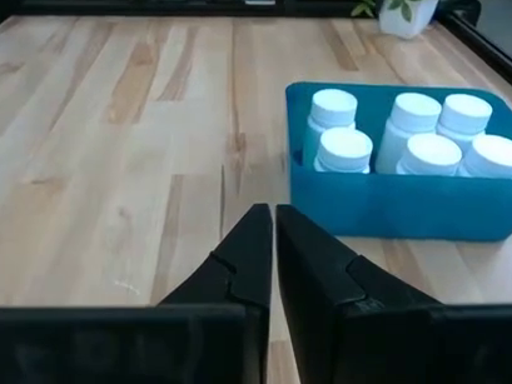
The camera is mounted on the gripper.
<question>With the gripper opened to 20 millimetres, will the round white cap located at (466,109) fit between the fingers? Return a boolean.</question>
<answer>False</answer>
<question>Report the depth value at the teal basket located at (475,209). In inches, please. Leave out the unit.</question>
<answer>11.3</answer>
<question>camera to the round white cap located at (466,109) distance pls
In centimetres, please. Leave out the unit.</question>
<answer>32.4</answer>
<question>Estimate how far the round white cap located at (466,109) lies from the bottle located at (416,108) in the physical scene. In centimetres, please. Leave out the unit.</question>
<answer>3.9</answer>
